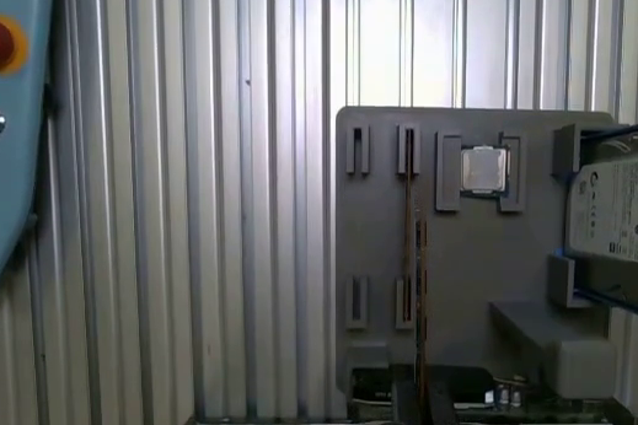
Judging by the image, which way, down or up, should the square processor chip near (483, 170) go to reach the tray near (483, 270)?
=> down
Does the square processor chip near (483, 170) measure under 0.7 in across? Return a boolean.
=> false
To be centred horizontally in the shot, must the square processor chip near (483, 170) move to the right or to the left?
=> left
